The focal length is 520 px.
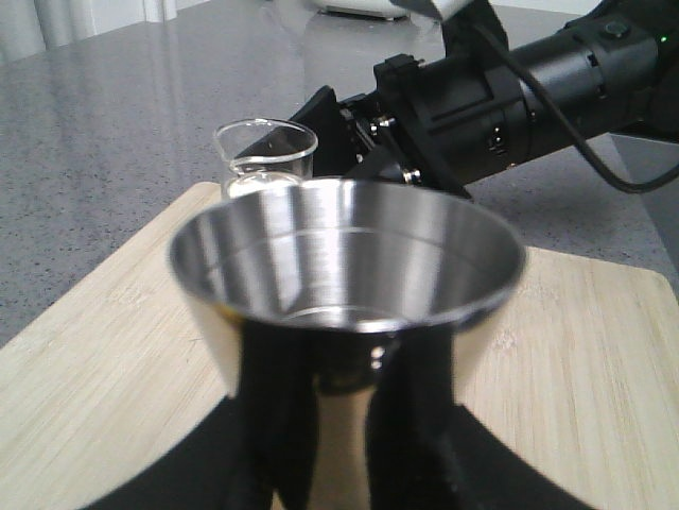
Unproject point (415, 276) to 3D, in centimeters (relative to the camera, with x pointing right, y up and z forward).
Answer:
(1.8, -1.0, 12.3)

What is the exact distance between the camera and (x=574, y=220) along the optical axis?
36.6 centimetres

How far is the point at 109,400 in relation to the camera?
0.623 feet

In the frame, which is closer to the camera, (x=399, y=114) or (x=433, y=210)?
(x=433, y=210)

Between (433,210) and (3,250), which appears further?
(3,250)

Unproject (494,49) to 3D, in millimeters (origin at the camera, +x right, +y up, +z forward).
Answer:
(68, 81, 233)

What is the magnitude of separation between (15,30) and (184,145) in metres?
0.32

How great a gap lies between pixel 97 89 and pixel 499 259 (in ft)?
1.68

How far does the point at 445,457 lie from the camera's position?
0.08m

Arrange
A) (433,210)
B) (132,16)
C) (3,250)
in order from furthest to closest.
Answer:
(132,16) → (3,250) → (433,210)

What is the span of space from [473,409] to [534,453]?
0.98 inches

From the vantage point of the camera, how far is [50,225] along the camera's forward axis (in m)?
0.31

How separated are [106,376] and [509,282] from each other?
165 mm

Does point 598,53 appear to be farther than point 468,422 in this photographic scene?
Yes

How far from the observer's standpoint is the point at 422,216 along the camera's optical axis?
0.12 meters

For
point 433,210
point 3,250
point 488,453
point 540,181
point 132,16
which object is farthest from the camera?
point 132,16

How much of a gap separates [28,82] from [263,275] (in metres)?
0.51

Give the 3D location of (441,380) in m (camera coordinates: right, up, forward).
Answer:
(0.014, -0.021, 0.074)

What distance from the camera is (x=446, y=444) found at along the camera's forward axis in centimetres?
7.7

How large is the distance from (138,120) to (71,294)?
262mm

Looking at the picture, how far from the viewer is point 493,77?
239 millimetres

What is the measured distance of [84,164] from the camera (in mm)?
381

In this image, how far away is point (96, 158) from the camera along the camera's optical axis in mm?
389
